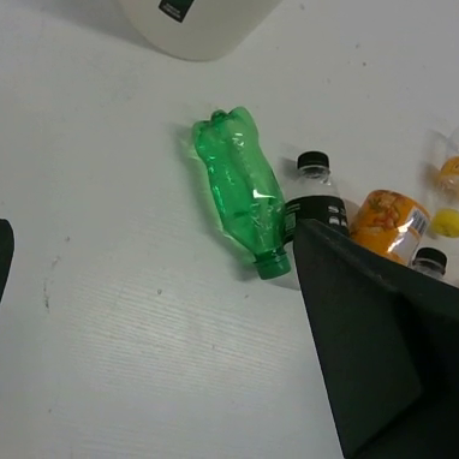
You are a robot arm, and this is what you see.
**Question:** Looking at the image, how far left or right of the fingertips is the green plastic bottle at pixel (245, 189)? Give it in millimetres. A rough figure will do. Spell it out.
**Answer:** Right: seventy-four millimetres

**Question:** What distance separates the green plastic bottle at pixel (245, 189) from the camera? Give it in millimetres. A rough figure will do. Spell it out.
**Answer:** Four hundred twenty-seven millimetres

